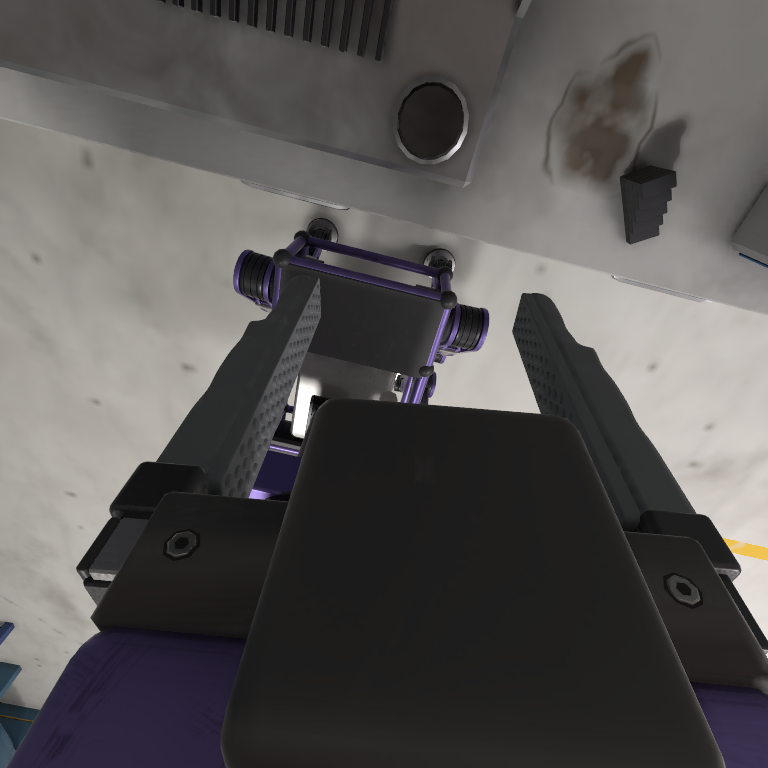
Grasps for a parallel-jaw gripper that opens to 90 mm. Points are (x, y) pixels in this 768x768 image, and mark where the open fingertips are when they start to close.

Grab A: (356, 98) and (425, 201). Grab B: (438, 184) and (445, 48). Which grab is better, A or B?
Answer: B

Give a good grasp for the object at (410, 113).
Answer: [[392, 155], [471, 87]]

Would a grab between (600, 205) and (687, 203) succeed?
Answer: Yes

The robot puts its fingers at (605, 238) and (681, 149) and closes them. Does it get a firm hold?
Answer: Yes

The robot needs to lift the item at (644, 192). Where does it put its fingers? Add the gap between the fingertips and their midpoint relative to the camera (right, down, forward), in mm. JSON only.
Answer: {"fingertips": [[614, 218], [674, 197]], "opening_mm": 48, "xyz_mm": [225, -152, 373]}

